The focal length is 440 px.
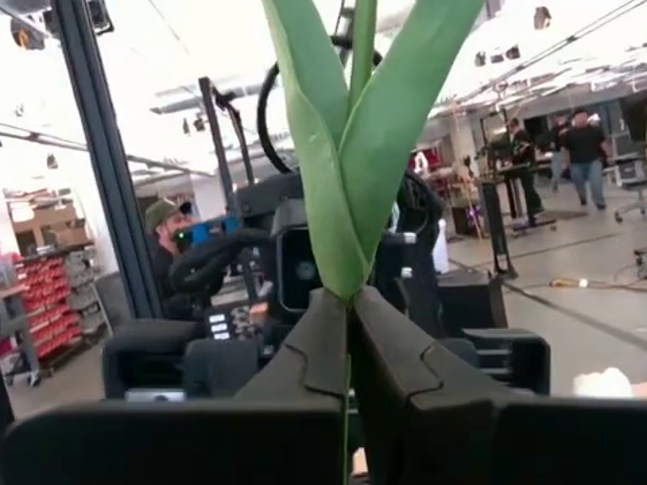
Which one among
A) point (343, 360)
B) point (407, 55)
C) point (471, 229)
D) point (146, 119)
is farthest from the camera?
point (471, 229)

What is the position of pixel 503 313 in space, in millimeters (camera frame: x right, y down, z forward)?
(1025, 405, 2558)

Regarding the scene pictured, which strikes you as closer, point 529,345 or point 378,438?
point 378,438

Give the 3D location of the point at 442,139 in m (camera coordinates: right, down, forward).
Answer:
(1.370, -1.196, 5.117)

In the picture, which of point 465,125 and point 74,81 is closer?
point 74,81

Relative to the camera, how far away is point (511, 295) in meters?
3.57

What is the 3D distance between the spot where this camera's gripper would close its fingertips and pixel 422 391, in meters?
0.05

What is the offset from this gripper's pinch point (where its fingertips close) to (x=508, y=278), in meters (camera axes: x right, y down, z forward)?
(1.637, 0.299, 3.866)

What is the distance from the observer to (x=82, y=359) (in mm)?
4154

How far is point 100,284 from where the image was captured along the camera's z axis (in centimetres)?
226.4

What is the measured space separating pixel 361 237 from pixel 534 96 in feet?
17.56

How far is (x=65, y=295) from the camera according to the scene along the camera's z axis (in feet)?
14.18

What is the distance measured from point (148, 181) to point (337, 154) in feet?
15.59

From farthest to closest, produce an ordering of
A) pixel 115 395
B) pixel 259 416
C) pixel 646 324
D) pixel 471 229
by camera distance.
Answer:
1. pixel 471 229
2. pixel 646 324
3. pixel 115 395
4. pixel 259 416

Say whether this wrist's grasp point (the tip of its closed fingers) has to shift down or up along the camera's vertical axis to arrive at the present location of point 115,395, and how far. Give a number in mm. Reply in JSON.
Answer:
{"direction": "down", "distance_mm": 46}

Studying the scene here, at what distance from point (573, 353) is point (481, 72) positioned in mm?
3448

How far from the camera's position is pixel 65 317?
428.3 centimetres

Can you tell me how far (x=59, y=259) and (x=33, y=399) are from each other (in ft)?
4.85

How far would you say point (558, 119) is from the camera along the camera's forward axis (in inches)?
184.22

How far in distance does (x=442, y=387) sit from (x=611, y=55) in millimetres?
5454

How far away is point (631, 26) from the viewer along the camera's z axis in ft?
14.07

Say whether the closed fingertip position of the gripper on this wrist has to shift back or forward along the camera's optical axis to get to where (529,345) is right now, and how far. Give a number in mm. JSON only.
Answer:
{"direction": "forward", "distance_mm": 73}

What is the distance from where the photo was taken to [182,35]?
363.2 cm

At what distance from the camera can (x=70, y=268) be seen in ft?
14.49

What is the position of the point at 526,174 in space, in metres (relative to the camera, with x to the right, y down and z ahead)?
(2.212, -0.748, 4.893)

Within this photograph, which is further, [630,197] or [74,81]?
[630,197]

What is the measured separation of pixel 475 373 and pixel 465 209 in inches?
209.91
